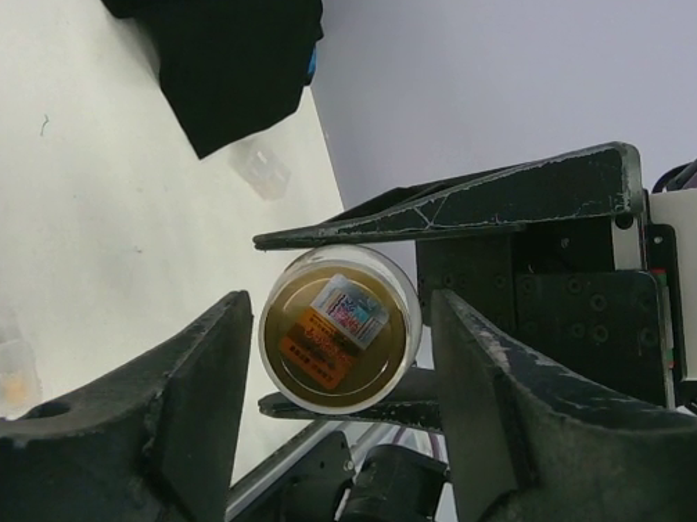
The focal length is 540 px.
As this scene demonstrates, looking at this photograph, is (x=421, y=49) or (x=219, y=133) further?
(x=421, y=49)

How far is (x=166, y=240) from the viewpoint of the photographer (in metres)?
0.441

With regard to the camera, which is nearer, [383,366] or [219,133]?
[383,366]

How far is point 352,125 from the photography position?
736 mm

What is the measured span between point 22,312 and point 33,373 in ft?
0.126

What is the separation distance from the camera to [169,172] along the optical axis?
45.7 cm

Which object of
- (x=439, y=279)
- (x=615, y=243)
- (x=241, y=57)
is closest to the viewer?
(x=615, y=243)

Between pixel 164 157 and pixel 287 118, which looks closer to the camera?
pixel 164 157

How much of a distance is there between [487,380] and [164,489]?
0.053m

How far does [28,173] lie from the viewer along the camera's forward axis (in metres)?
0.355

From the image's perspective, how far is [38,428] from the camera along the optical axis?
0.062 meters

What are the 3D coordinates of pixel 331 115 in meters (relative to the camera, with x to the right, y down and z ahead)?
(-0.023, -0.204, 0.747)

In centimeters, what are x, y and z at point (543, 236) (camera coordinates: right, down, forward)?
(6.9, -0.9, 19.1)

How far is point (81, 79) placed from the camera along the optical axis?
40.1 cm

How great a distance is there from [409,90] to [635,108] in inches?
10.37

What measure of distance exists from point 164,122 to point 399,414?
377mm

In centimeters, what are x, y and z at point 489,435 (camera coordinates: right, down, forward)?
(2.4, 2.9, 9.2)

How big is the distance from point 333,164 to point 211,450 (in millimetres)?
677

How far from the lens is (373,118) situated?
0.718m

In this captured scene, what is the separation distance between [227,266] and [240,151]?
11.6 cm

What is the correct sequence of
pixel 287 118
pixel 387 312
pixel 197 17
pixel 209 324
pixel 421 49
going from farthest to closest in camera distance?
pixel 421 49 > pixel 287 118 > pixel 197 17 > pixel 387 312 > pixel 209 324

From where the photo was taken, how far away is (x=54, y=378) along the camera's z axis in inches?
13.65

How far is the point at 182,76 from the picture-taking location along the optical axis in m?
0.458
